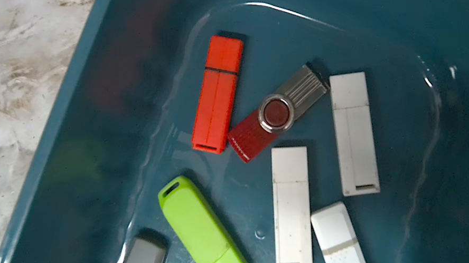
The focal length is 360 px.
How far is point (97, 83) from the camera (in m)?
0.138
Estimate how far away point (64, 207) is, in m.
0.143
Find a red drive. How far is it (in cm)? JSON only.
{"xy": [226, 49], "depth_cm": 18.1}
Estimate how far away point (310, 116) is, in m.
0.183
